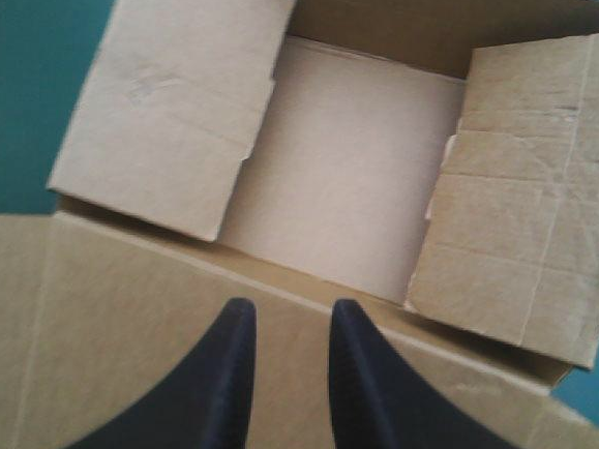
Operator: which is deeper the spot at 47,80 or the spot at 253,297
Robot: the spot at 47,80
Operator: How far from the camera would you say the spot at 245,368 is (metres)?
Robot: 0.102 m
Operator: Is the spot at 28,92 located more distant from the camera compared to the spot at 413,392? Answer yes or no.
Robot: yes
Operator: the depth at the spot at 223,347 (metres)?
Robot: 0.094 m
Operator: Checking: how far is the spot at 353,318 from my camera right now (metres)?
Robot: 0.108 m
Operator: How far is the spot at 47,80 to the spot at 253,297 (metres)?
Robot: 0.286 m
